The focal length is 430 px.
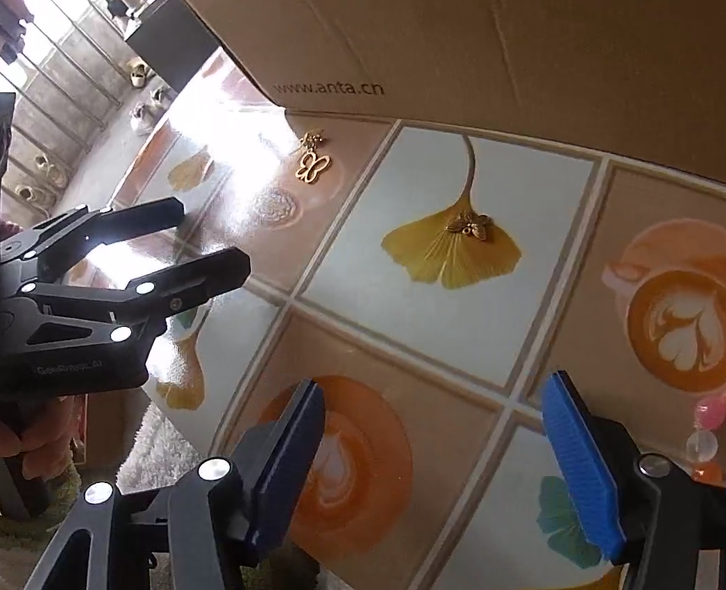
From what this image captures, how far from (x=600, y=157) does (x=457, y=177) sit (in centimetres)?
5.9

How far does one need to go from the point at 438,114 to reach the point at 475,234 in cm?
6.4

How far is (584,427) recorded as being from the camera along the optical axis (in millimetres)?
85

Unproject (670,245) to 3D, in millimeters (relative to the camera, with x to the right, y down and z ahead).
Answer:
(104, -17, 118)

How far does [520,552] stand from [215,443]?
0.422ft

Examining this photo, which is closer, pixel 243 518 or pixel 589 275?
pixel 243 518

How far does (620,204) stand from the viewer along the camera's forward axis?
132 mm

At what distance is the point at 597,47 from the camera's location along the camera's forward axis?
0.095 m

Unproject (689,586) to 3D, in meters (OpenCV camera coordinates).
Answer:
(0.046, 0.045, 0.039)

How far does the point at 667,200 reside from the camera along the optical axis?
12.4 cm

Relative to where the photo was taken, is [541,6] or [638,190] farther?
[638,190]

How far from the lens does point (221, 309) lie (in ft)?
0.651

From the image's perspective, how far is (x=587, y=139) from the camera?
139 millimetres

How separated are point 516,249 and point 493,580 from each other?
0.112 meters

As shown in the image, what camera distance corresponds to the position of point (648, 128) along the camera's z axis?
0.373 feet

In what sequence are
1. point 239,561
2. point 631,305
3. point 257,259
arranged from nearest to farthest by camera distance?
point 239,561, point 631,305, point 257,259

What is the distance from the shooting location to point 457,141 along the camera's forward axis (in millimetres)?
173

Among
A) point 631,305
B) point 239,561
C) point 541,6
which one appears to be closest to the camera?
point 239,561

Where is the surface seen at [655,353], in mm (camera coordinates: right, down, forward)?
(88, 19, 108)

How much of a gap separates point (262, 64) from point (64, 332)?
158 mm

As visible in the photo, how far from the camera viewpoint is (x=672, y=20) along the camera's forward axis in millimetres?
72

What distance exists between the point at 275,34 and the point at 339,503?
7.60 inches
